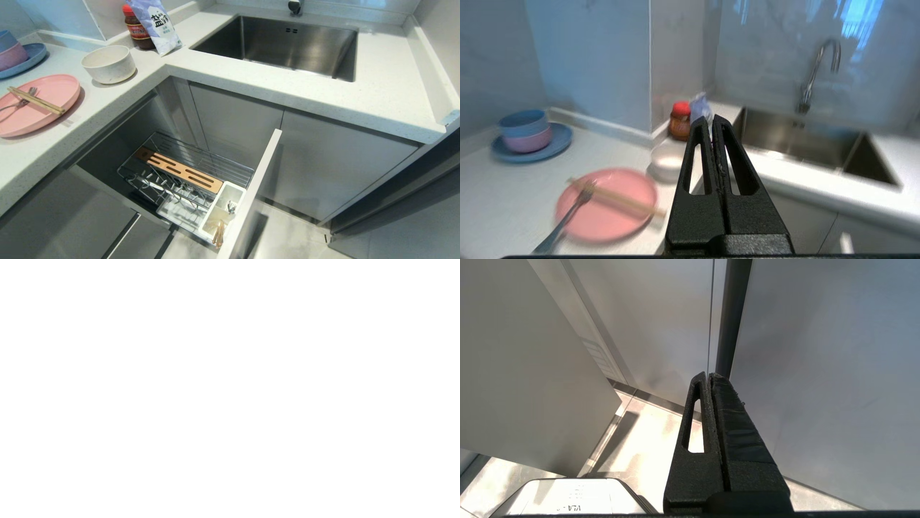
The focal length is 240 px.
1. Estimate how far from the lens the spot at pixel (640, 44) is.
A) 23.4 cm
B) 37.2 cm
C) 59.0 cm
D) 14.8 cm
C
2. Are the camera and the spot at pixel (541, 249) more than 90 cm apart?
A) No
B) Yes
A
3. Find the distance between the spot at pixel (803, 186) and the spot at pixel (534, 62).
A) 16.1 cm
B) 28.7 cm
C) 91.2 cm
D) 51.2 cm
C
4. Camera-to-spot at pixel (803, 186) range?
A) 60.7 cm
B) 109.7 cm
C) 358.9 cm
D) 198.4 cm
A
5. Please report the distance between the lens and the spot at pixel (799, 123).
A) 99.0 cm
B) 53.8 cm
A
